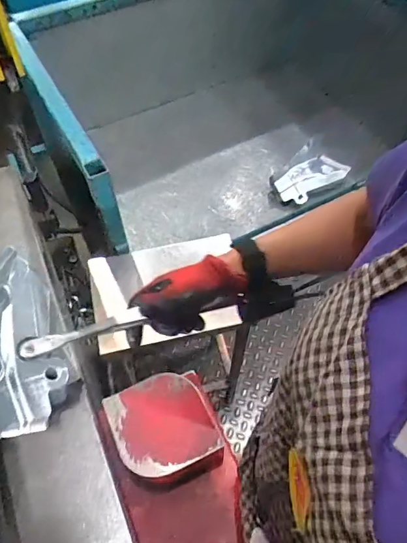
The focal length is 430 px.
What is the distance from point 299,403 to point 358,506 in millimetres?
81

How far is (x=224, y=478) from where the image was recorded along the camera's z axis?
58.6 cm

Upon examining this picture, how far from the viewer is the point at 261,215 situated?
50.66 inches

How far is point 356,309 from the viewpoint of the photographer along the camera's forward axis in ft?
0.936

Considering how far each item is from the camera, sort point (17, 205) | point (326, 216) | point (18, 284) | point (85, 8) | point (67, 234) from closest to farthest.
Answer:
point (326, 216) < point (18, 284) < point (17, 205) < point (67, 234) < point (85, 8)

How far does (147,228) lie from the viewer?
4.202 feet

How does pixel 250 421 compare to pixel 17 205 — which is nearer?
pixel 17 205

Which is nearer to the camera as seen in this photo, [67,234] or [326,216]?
[326,216]

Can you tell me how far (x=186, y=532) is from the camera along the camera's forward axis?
549mm

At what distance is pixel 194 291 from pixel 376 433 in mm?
277

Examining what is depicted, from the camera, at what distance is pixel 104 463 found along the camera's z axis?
54.5 centimetres

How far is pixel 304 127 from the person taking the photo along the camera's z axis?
1684 millimetres

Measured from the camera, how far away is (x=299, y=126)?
1645mm

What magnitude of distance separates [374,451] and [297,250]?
0.290m

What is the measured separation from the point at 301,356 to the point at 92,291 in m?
0.739

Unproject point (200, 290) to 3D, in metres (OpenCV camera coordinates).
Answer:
(-0.003, 0.022, 0.491)

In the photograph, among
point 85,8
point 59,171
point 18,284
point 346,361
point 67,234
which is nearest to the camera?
point 346,361

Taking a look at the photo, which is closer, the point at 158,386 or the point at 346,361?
the point at 346,361

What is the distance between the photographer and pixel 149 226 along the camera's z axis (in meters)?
1.283

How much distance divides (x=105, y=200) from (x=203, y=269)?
45.1 cm

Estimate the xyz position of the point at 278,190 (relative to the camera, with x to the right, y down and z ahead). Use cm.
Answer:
(22.3, -24.1, 129.6)

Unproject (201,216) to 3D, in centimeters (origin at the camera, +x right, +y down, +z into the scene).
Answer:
(-0.7, -16.6, 130.2)

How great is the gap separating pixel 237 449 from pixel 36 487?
0.849m
